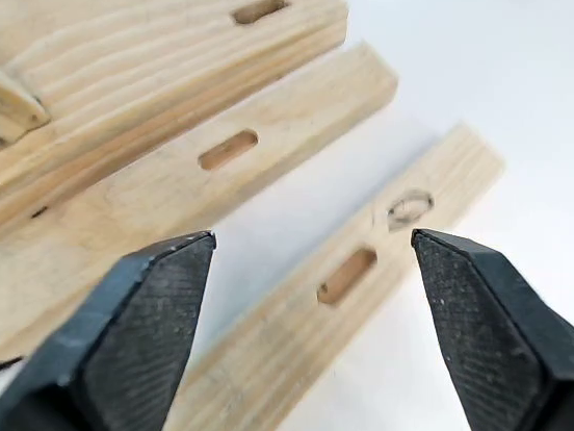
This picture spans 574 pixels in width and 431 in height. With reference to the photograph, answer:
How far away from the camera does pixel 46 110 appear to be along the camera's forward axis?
13.5 centimetres

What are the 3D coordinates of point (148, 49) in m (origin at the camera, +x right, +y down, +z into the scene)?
(-0.065, -0.077, 0.157)

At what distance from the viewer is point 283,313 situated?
117mm

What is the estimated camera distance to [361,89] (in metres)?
0.170

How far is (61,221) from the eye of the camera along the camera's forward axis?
13.0cm

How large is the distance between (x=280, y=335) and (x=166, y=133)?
107mm

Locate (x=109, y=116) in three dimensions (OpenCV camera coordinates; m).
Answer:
(-0.073, -0.041, 0.137)

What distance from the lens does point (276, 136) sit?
0.152 m

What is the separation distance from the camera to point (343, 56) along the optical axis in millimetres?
179

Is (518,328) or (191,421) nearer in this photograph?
(518,328)

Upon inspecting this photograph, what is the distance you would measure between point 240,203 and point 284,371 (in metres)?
0.076

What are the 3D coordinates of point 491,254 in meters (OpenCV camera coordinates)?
(0.045, 0.009, 0.067)

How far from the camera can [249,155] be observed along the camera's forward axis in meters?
0.146

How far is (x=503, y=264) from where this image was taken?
6.4 cm

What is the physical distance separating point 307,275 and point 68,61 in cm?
14.1

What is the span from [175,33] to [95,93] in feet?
0.166

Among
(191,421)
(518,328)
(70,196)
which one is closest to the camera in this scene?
(518,328)

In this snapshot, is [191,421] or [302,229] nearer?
[191,421]

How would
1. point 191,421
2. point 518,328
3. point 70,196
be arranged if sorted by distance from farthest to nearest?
point 70,196, point 191,421, point 518,328

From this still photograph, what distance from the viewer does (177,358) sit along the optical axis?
7.7 cm

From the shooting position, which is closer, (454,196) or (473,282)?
(473,282)

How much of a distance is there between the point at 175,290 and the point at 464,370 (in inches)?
2.74

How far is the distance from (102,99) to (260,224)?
8.4 cm
